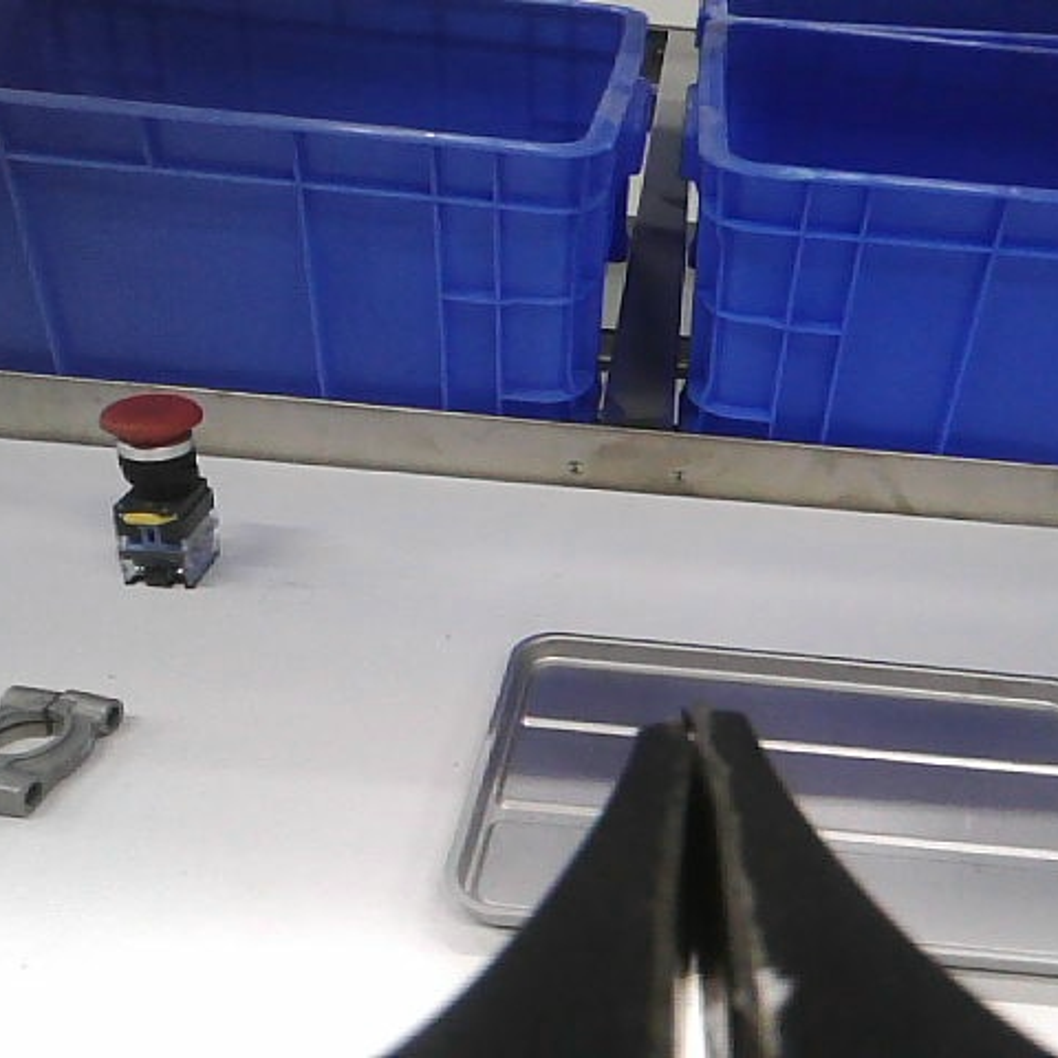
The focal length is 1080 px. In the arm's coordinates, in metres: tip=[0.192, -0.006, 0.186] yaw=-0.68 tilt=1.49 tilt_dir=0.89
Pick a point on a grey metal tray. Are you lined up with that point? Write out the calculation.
Grey metal tray: at (981, 799)
Spot straight below the gripper: below the image
Offset right in the image ≈ 0.113 m
Offset up in the image ≈ 0.218 m
Image right, in the arm's axes = (cos(yaw), sin(yaw)) = (cos(-0.68), sin(-0.68)) = (0.778, -0.629)
Image up, in the arm's axes = (-sin(yaw), cos(yaw)) = (0.629, 0.778)
Move = offset right · image right + offset up · image up = 0.113 · (0.778, -0.629) + 0.218 · (0.629, 0.778) = (0.225, 0.099) m
Target = tip + move = (0.192, -0.006) + (0.225, 0.099) = (0.417, 0.093) m
Length of the move = √(0.225² + 0.099²) = 0.246 m
Lined up (within 0.02 m)? 0.246 ≥ 0.02, so no
